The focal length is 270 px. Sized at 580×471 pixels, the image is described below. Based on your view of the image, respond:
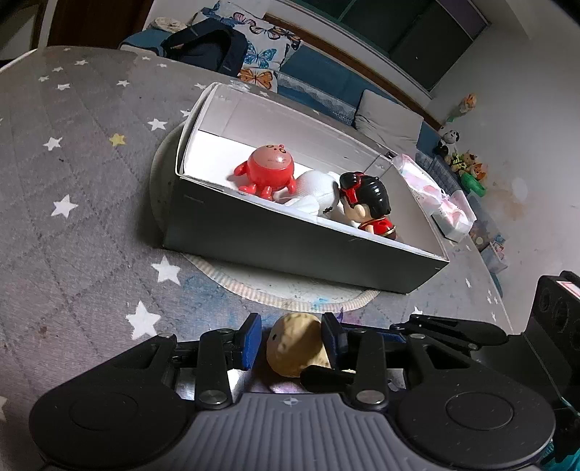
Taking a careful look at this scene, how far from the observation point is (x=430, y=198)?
18.04 inches

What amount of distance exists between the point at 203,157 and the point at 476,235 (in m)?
1.975

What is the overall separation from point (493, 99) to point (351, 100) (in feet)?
4.859

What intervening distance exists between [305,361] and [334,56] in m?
2.220

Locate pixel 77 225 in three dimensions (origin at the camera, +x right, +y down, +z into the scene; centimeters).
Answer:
(-15.8, -2.2, 15.1)

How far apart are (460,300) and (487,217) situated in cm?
169.7

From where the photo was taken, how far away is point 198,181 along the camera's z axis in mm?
141

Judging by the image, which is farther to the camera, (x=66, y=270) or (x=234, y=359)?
(x=66, y=270)

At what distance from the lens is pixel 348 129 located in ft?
1.930

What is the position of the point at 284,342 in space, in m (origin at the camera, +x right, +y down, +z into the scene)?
(-0.005, 0.049, 0.147)

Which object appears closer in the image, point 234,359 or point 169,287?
point 234,359

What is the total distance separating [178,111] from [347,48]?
86.62 inches

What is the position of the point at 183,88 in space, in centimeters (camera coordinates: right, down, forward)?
(-17.0, -26.0, 33.9)

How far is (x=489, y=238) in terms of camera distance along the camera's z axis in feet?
5.118

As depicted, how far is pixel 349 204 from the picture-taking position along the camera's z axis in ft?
0.849

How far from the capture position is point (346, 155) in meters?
0.344

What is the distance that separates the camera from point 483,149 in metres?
1.831

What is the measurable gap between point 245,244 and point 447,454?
172 mm

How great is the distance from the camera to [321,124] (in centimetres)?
30.4

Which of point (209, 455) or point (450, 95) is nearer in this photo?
point (209, 455)

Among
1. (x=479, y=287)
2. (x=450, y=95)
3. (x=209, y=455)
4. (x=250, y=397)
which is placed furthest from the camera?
(x=450, y=95)

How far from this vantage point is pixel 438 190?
46.4 centimetres

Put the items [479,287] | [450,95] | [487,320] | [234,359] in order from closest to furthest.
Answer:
[234,359] → [487,320] → [479,287] → [450,95]
